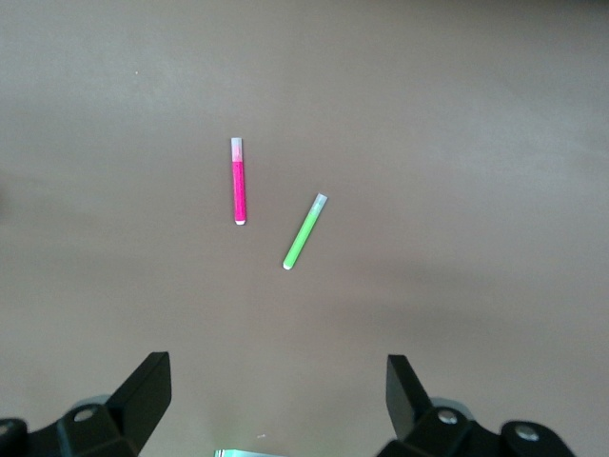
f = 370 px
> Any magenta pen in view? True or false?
true
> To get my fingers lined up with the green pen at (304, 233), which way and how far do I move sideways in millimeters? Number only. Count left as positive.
-12
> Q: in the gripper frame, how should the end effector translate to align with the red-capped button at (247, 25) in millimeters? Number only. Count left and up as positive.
not in view
